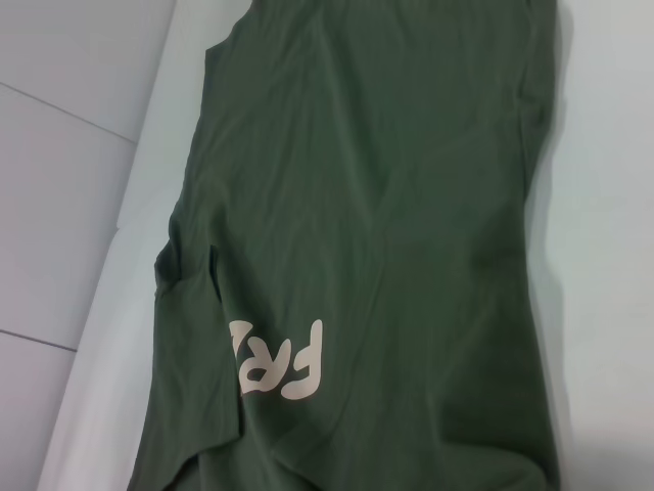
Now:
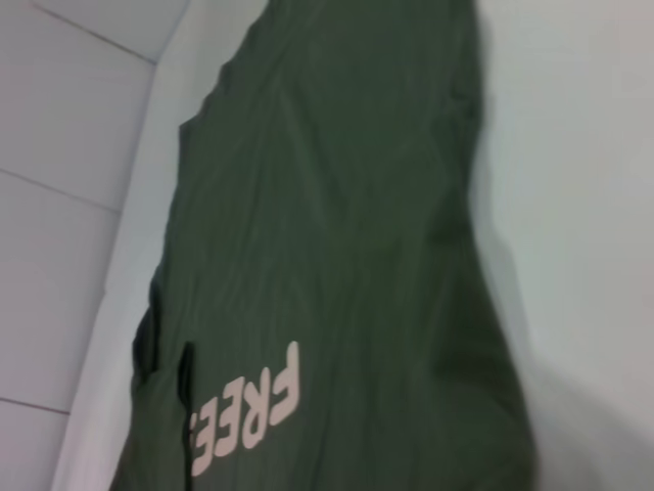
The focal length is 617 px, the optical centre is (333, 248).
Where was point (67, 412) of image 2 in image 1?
[74, 349]
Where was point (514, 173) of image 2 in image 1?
[614, 239]
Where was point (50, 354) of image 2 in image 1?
[59, 288]
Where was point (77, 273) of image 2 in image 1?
[89, 206]
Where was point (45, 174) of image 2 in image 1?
[58, 97]
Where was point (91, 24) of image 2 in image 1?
out of view
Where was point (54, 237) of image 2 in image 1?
[66, 166]
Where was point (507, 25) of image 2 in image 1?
[618, 42]
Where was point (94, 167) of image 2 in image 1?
[110, 92]
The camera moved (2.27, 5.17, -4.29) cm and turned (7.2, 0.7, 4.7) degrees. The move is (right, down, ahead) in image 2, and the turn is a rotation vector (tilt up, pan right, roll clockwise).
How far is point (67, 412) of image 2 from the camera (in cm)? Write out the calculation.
Match in image 1: (74, 349)
Lens distortion: small
Without the rotation = (74, 349) rotated by (-7.2, -0.7, -4.7) degrees = (69, 454)
Disparity in y = 454 - 412 = 42 px
Pixels from centre = 454 - 248 = 206 px
Depth = (focal length * move down - pixels from centre * move ahead) / disparity = (617 * 5.17 - 206 * (-4.29)) / 42 = (3189.89 - (-883.74)) / 42 = 4073.63 / 42 = 97.0 cm
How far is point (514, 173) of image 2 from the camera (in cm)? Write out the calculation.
Match in image 1: (614, 239)
Lens distortion: small
Without the rotation = (614, 239) rotated by (-7.2, -0.7, -4.7) degrees = (607, 294)
Disparity in y = 294 - 173 = 121 px
Pixels from centre = 294 - 248 = 46 px
Depth = (focal length * move down - pixels from centre * move ahead) / disparity = (617 * 5.17 - 46 * (-4.29)) / 121 = (3189.89 - (-197.34)) / 121 = 3387.23 / 121 = 28.0 cm
